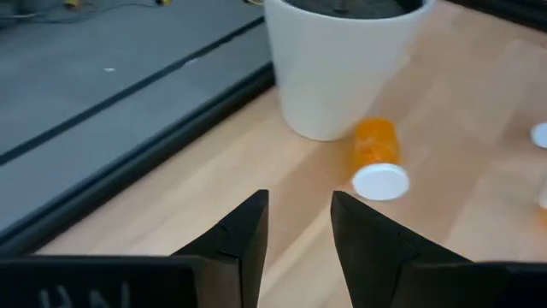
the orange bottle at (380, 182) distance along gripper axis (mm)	119
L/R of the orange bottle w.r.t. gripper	right
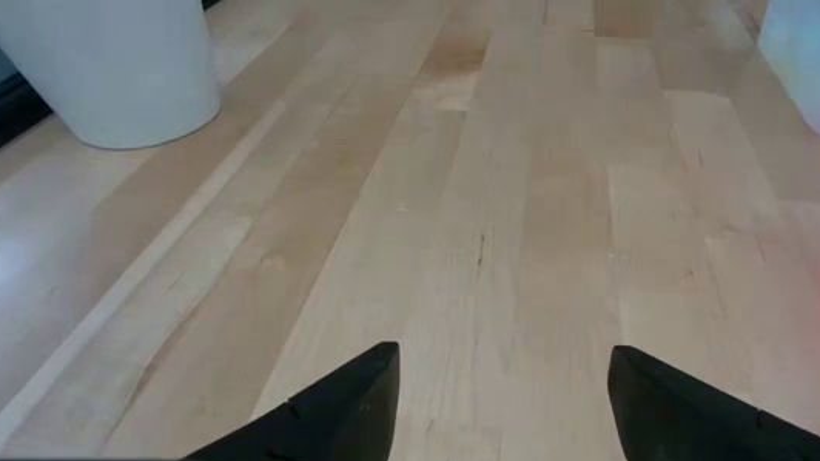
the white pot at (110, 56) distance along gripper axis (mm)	203
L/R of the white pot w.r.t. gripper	left
